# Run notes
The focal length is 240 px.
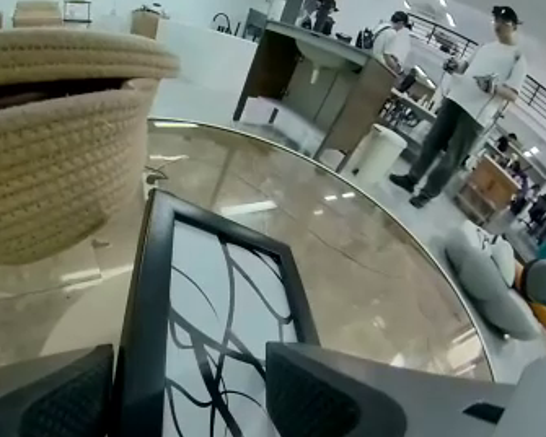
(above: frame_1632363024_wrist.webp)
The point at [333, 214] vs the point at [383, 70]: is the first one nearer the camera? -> Yes
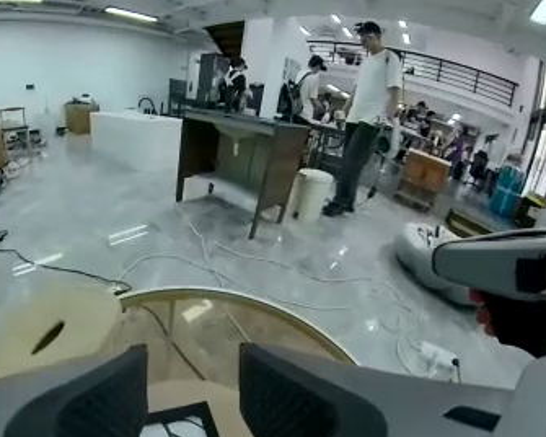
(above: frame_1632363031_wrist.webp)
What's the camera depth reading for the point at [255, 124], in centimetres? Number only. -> 145
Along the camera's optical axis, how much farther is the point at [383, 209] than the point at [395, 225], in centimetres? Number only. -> 49
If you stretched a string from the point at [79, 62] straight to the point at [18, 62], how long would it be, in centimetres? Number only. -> 137
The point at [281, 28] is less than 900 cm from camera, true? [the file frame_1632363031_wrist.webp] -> Yes
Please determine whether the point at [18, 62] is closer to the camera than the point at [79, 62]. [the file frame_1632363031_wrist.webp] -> Yes
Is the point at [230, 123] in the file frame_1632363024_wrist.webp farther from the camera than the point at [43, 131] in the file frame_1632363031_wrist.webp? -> No
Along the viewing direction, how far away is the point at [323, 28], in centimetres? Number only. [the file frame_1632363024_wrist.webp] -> 138
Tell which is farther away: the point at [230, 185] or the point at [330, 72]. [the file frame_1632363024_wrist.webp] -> point at [330, 72]
